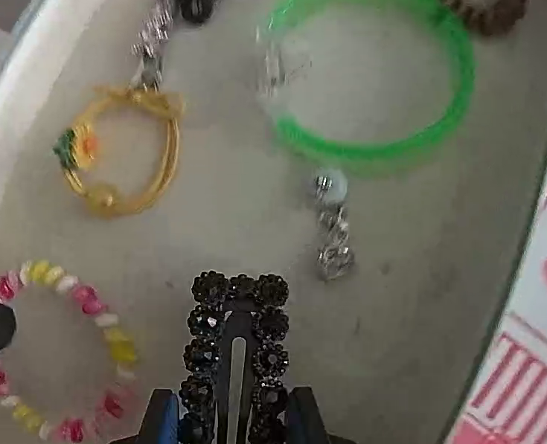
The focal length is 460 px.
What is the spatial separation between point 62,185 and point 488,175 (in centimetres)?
16.6

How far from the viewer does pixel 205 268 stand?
0.506 ft

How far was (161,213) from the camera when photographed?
0.164 meters

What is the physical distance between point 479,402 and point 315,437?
0.228 feet

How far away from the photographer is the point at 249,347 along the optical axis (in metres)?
0.123

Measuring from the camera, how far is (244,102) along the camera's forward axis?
6.50 inches

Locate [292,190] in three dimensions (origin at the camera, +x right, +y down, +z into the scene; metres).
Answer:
(0.006, -0.011, 0.153)

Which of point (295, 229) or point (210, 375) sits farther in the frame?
point (295, 229)

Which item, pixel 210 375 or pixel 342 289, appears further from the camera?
pixel 342 289

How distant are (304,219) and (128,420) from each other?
9.5cm

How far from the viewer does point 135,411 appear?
148mm

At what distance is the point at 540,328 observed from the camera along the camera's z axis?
0.413 ft

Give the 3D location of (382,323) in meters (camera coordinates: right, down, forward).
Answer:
(0.034, 0.030, 0.135)

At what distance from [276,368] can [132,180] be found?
93 mm

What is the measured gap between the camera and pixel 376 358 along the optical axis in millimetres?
133

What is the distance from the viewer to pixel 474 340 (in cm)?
12.5

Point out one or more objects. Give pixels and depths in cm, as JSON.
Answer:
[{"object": "black beaded hair clip", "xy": [234, 347], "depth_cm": 12.4}]

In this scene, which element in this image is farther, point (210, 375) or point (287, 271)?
point (287, 271)
